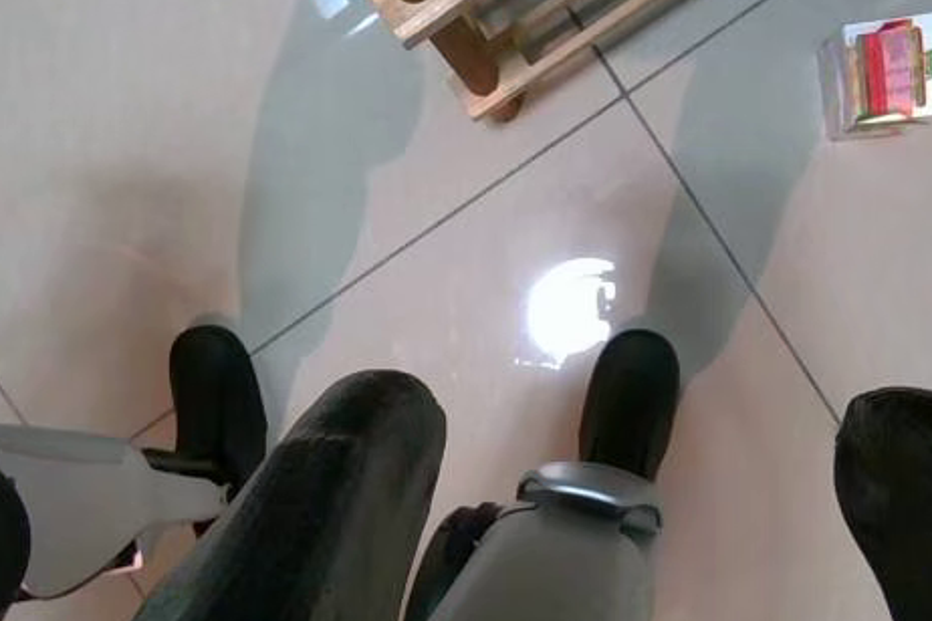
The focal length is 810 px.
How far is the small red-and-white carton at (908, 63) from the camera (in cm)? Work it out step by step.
Real size ≈ 7.1 cm
Endpoints: (902, 18), (916, 122)
Size in pixels = √((916 − 902)² + (122 − 18)²) = 105 px
Distance = focal length × real size ÷ size in pixels = 810 × 7.1 ÷ 105 = 54.8 cm
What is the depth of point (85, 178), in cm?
67.8
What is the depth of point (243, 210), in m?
0.669
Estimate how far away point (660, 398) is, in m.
0.632
